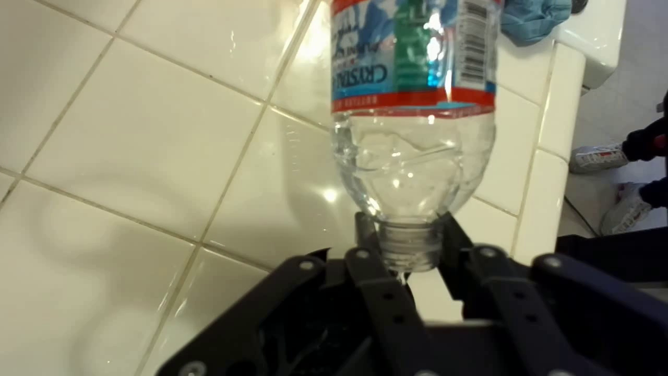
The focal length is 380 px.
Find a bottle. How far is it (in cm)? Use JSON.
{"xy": [414, 46], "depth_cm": 12.8}
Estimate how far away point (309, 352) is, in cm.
11.7
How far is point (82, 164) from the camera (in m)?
0.241
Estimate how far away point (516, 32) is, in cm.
35.3
